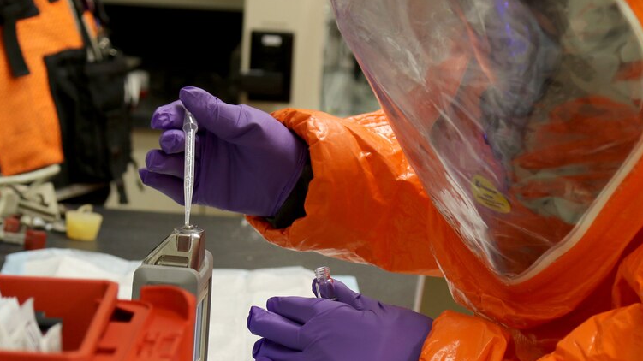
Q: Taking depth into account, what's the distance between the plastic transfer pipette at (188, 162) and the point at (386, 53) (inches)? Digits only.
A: 8.1
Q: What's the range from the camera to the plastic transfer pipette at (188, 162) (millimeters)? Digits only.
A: 1236
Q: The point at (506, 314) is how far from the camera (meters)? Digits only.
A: 1.245
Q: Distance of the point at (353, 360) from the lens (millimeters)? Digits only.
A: 1177
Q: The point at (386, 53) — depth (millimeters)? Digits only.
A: 1168
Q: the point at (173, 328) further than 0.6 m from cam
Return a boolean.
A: true
